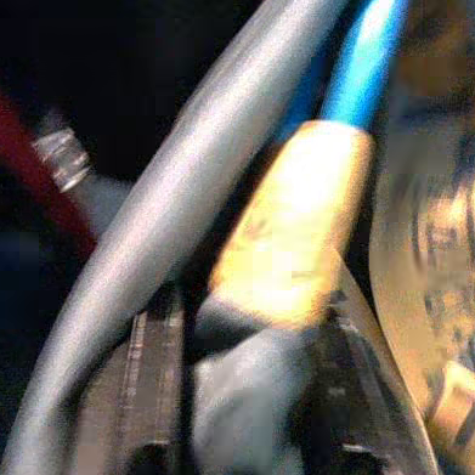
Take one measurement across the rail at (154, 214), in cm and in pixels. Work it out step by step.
Physical size ≈ 1.4 cm
Edges: (126, 198), (200, 240)
Apparent size = √((200 − 126)² + (240 − 198)²) = 85 px
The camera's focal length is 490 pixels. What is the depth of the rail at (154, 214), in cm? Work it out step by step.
Distance from the camera = focal length × physical size / apparent size = 490 × 1.4 / 85 = 8.1 cm
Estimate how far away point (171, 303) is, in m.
0.078
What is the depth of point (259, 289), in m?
0.076
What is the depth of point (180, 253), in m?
0.076
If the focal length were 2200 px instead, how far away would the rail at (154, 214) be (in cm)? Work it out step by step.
Distance from the camera = focal length × physical size / apparent size = 2200 × 1.4 / 85 = 36.2 cm
